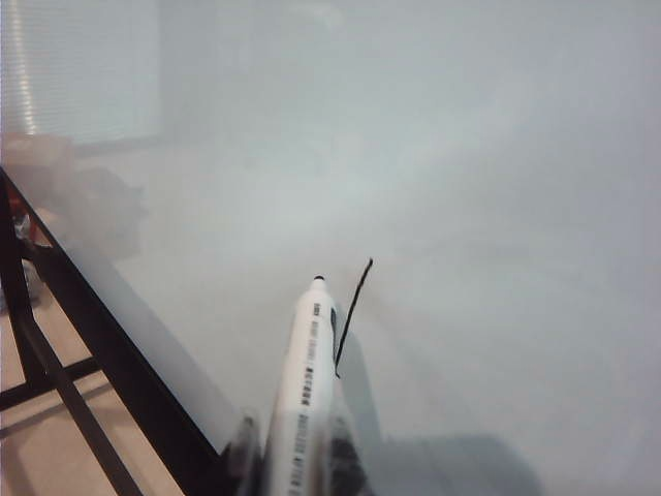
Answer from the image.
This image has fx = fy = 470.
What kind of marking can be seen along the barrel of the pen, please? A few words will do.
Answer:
Dark printed lettering
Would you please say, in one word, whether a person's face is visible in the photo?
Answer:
No
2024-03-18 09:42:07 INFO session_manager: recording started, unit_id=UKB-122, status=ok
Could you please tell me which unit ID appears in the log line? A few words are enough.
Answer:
UKB-122
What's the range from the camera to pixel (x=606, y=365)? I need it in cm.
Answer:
13.6
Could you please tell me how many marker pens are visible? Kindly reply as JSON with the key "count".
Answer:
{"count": 1}
